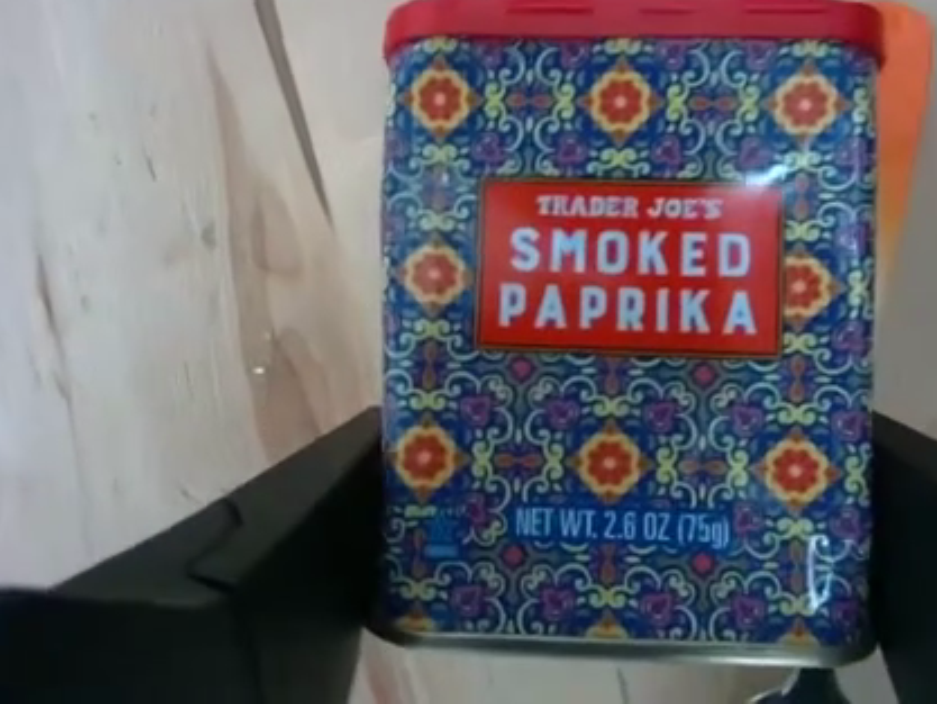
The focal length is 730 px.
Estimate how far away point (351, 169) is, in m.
0.133
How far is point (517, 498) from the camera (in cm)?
8.5
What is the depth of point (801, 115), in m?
0.085
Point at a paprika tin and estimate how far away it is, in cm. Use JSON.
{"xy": [628, 196], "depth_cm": 8.7}
